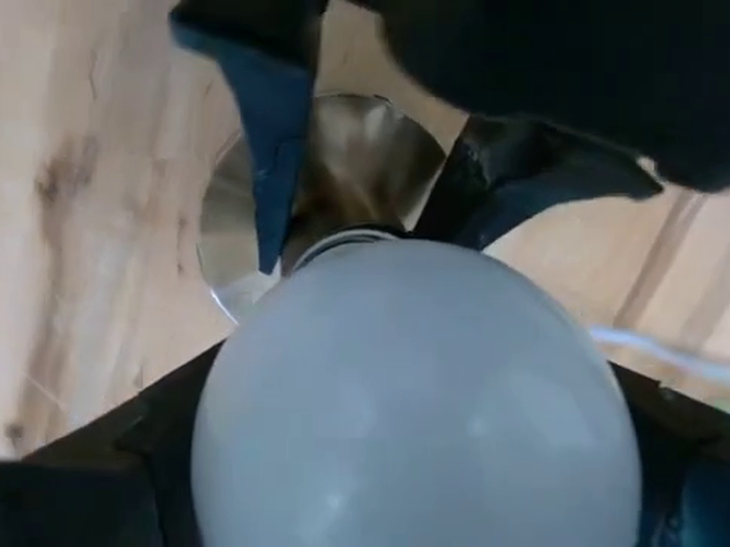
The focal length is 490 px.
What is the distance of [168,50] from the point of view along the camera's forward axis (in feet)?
0.530

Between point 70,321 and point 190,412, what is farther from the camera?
point 70,321

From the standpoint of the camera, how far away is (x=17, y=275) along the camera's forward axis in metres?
0.177

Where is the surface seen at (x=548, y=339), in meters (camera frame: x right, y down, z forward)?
(0.024, 0.009, 0.068)

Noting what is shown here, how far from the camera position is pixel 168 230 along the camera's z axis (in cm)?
18.3

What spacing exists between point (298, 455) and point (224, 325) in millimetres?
149

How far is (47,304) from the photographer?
0.600ft

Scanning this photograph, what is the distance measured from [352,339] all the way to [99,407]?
184 millimetres

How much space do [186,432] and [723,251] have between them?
0.835 feet

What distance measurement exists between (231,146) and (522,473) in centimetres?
15.3

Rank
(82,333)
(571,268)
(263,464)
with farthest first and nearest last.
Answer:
(571,268) > (82,333) > (263,464)

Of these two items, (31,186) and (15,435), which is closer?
(31,186)

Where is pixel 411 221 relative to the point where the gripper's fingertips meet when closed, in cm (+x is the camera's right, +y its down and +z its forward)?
(1.3, -3.8, 7.6)

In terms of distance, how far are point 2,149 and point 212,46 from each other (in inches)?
4.41

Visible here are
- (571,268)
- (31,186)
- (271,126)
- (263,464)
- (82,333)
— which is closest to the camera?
(263,464)

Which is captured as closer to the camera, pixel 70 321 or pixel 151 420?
pixel 151 420

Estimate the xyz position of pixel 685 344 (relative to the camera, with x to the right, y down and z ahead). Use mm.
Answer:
(157, 35, 251)

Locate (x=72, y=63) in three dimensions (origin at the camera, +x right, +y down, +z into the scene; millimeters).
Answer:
(-97, -70, 157)

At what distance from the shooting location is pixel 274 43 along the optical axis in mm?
98

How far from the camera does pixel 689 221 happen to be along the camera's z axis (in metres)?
0.226

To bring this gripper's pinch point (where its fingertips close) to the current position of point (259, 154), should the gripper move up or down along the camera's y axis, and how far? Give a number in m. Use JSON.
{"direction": "up", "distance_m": 0.050}

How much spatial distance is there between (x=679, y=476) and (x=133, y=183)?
6.92 inches

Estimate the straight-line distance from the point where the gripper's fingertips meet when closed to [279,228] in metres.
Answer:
0.067

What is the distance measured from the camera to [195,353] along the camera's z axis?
20.2 cm

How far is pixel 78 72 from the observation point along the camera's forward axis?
0.519ft

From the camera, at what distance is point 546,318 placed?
0.070 m

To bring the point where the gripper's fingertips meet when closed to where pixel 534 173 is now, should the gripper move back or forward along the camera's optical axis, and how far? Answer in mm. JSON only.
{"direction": "forward", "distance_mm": 20}
